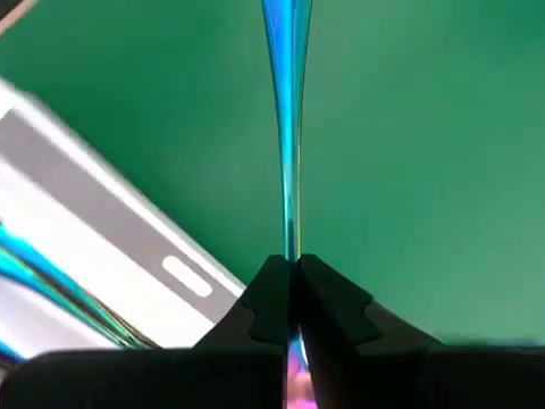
Question: Between the surface at 463,133 and the surface at 156,136, what's closest to the camera?
Answer: The surface at 156,136

Question: Find which of the surface at 261,332 and the surface at 212,307 lies farther from the camera.
Answer: The surface at 212,307

Question: How distant is the surface at 212,307 from the surface at 201,272? A rough figure will do. Spell it out.
Answer: Three centimetres

Question: What's the distance between the surface at 404,126 and the surface at 463,133? A rough figure will do. Spell it out.
Answer: Five centimetres

Question: depth from camera for the surface at 201,272
A rough figure will do. Spell it out.
Answer: Twenty-five centimetres

Question: Need depth of the surface at 404,126 from the camera. A rough figure will do. Spell it out.
Answer: Twenty-six centimetres

